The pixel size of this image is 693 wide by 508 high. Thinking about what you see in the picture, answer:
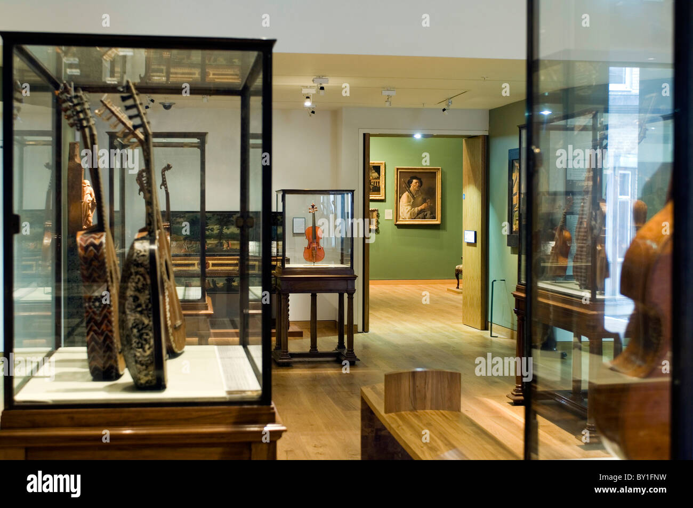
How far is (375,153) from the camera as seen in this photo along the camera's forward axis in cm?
1508

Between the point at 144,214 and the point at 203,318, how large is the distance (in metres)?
0.40

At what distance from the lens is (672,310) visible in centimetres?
109

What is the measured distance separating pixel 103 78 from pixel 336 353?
5433 mm

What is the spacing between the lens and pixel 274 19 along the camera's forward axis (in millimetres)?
5500

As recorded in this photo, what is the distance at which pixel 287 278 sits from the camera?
6938 millimetres

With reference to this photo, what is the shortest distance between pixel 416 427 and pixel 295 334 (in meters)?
5.50

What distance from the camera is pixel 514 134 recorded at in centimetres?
862

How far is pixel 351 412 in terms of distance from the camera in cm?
529

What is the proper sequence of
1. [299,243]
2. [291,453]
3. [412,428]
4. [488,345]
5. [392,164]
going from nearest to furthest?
[412,428], [291,453], [299,243], [488,345], [392,164]

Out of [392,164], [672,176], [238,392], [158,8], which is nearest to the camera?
[672,176]

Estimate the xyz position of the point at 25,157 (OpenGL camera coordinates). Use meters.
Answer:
(-0.98, 0.30, -2.12)

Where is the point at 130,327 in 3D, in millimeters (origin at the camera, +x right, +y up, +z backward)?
(-643, -219, -2061)

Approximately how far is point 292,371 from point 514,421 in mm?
2513

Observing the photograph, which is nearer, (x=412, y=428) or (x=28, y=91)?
(x=28, y=91)

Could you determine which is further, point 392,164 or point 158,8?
point 392,164

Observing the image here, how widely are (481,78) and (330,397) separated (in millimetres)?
3495

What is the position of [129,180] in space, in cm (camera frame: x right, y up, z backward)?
(-69, 23, -218)

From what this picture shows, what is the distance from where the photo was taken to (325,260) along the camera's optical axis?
717 cm

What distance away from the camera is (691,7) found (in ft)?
3.54

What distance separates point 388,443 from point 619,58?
259 centimetres

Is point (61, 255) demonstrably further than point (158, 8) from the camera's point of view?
No

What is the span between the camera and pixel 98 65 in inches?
85.0
